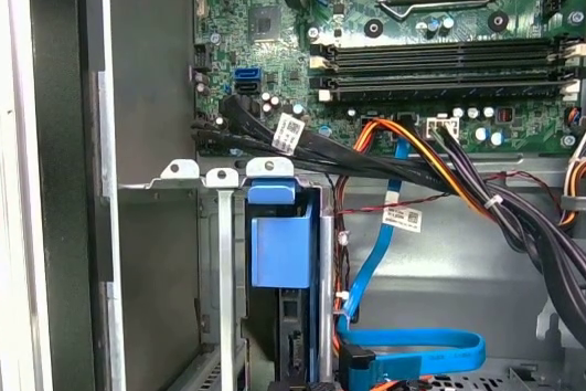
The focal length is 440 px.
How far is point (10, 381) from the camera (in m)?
0.377
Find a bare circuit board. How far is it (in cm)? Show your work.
Pixel: (265, 50)
Edge pixels: (196, 58), (581, 58)
Apparent size = 581 - 196 = 385 px
True size ≈ 23.6 cm
Distance = focal length * true size / apparent size = 440 * 23.6 / 385 = 27.0 cm
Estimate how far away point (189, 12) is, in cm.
29.3
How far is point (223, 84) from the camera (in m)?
0.299
